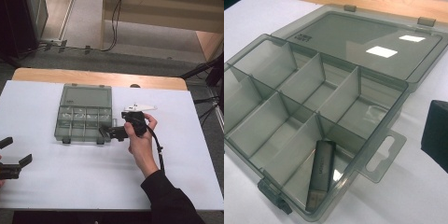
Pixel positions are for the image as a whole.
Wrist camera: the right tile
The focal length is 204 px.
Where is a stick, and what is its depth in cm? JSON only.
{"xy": [321, 175], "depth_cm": 16.8}
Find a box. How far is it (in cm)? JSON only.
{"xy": [297, 117], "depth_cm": 20.9}
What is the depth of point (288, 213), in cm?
15.8
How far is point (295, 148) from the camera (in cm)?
16.7
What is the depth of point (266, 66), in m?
0.232
